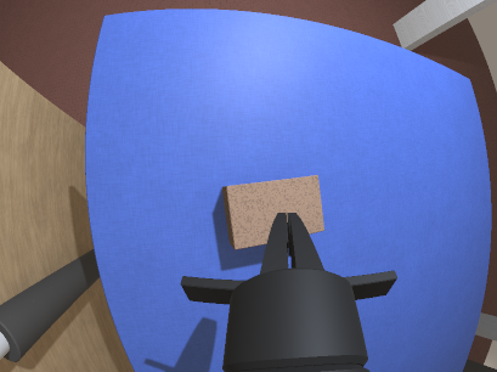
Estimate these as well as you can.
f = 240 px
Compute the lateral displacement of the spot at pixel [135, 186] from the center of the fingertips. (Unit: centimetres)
Maybe 17 centimetres to the left.
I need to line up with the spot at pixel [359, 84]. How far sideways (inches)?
Close to 6 inches to the right.
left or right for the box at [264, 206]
Left!
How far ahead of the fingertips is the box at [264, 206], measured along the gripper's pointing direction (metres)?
Estimated 0.08 metres.
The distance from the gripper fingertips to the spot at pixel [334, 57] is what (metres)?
0.32 metres away.
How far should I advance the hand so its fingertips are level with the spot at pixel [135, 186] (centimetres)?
8 centimetres forward.
